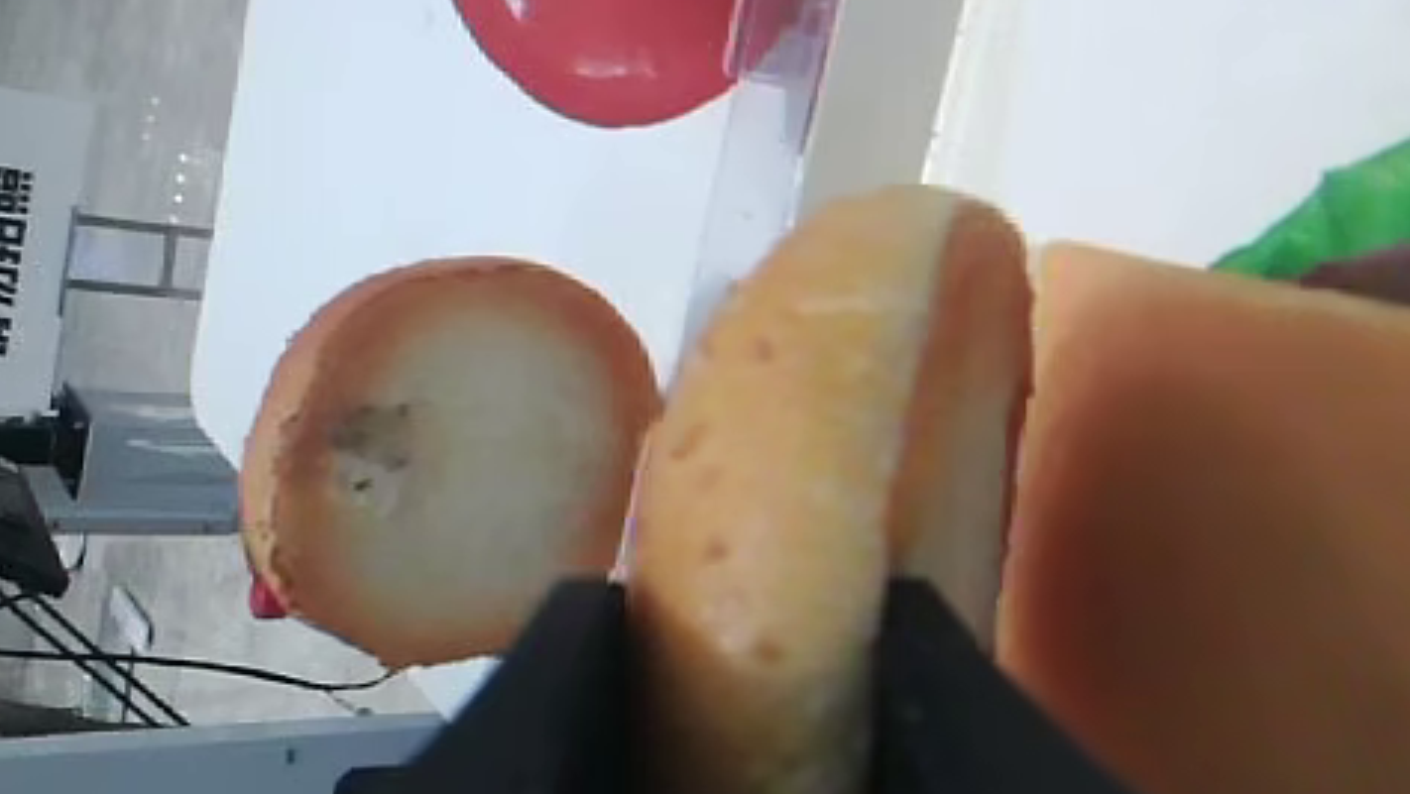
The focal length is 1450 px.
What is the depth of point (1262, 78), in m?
0.228
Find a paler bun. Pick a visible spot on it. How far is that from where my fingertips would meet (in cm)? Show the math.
Where the fingertips would meet: at (740, 673), depth ≈ 12.2 cm
Paler bun: at (456, 414), depth ≈ 31.3 cm
Forward = object depth - fingertip depth = 31.3 - 12.2 = 19.1 cm
Right of the fingertips ≈ -6.2 cm
Down from the fingertips ≈ -1.7 cm
Distance = √(forward² + right² + down²) = √(19.1² + (-6.2)² + (-1.7)²) = 20.2 cm
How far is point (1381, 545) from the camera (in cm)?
15.0
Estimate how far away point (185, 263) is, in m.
3.082
